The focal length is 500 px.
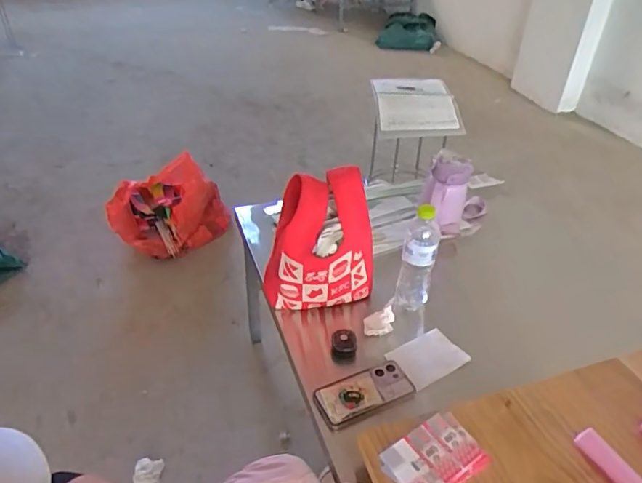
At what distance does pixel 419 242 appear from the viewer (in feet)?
3.000

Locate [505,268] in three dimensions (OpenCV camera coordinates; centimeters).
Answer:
(46.6, 6.9, 125.6)

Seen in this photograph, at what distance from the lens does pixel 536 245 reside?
4.067ft

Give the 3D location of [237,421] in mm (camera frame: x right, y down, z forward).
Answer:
(-230, 497, 1377)

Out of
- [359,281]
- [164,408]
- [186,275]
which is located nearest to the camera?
[359,281]

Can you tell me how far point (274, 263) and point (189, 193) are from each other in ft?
3.965

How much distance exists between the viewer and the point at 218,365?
4.778 feet

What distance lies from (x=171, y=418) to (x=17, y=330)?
643 mm

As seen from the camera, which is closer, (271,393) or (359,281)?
(359,281)

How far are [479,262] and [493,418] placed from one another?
0.568 m

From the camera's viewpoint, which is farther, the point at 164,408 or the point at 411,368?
the point at 164,408

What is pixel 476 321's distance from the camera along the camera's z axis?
1257 mm

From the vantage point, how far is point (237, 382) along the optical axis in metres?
1.424

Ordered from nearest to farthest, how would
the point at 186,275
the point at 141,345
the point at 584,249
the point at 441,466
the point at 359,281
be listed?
1. the point at 441,466
2. the point at 359,281
3. the point at 584,249
4. the point at 141,345
5. the point at 186,275

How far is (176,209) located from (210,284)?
42.2 centimetres

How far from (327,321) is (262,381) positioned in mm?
510

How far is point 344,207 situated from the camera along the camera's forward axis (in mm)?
974

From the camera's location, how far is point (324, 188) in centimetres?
90.7

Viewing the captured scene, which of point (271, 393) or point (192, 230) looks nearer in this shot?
point (271, 393)

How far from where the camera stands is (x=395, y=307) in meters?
1.001

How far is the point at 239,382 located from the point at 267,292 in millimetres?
530

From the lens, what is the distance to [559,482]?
0.670 meters

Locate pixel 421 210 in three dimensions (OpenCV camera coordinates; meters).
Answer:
(0.182, -0.056, 0.901)
